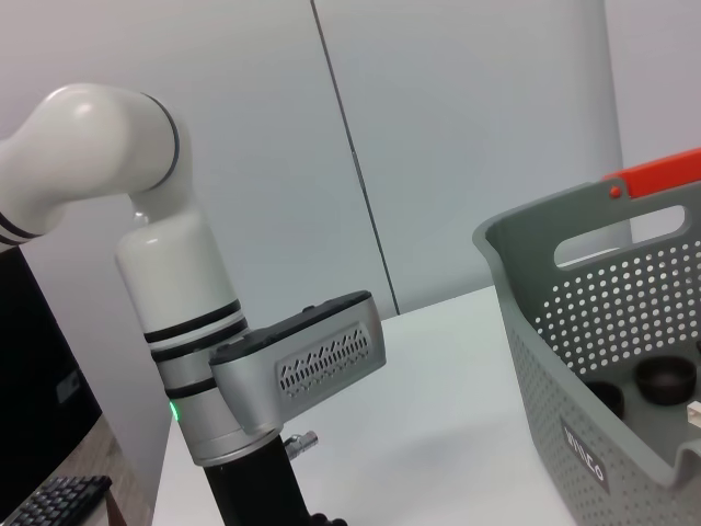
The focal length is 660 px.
The actual distance between the point at (437, 144) and the point at (160, 192) is close to 44 cm.
The estimated depth of the point at (440, 379) from the camera is 67 cm.
In this image, the depth of the point at (437, 144) is roughly 77 cm.
